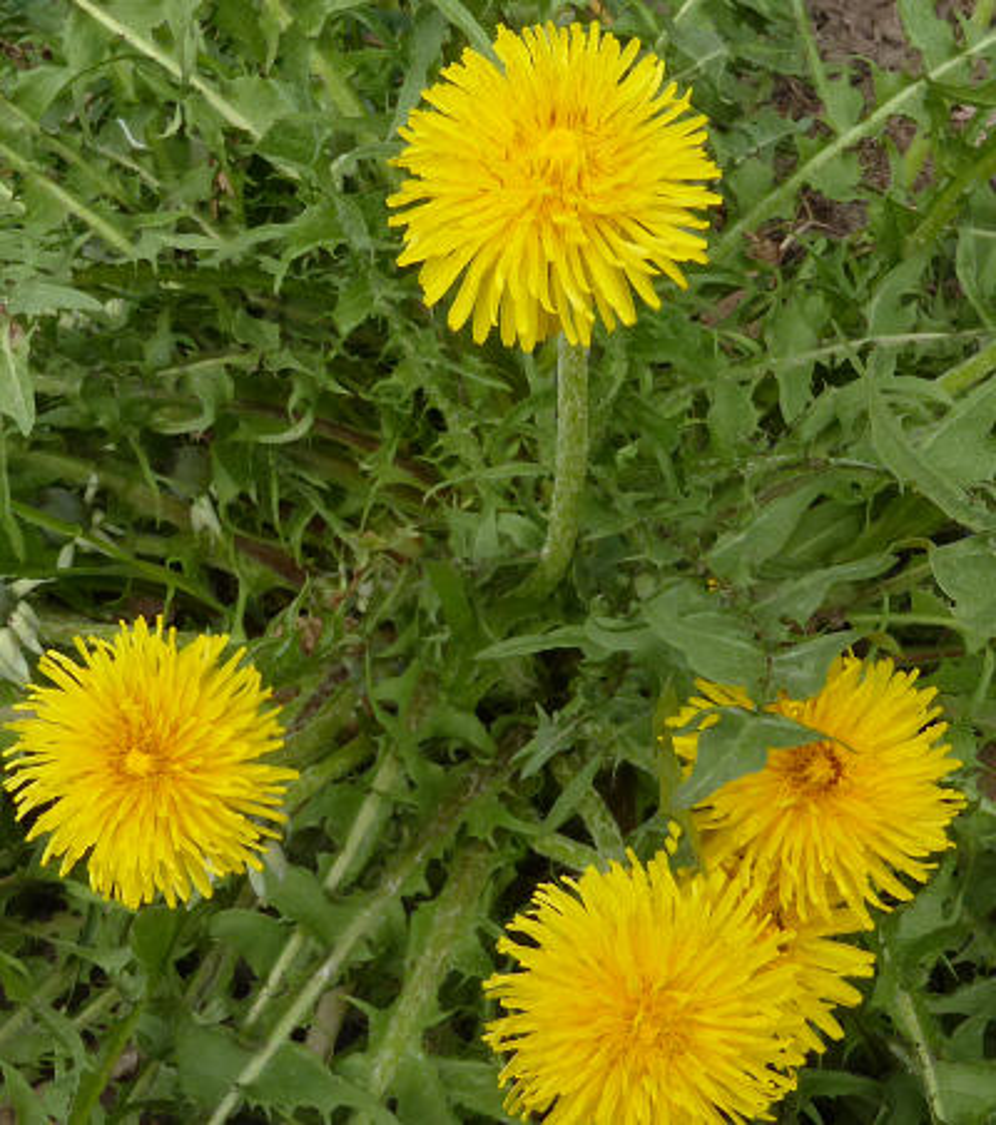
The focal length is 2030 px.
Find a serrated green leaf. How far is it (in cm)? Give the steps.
Position in the image: (705, 635)
Edge pixels: (653, 598), (763, 675)
Span in the image = √((763 - 653)² + (675 - 598)²) = 134 px
Real span ≈ 2.0 cm
Depth = focal length × real span / span in the image = 2030 × 2.0 / 134 = 30.3 cm
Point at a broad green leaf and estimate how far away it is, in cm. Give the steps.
Position in the image: (735, 750)
Edge pixels: (676, 795), (790, 720)
Span in the image = √((790 - 676)² + (795 - 720)²) = 136 px
Real span ≈ 1.9 cm
Depth = focal length × real span / span in the image = 2030 × 1.9 / 136 = 28.4 cm
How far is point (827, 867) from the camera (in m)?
0.29
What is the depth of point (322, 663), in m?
0.37
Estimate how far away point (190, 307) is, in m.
0.40
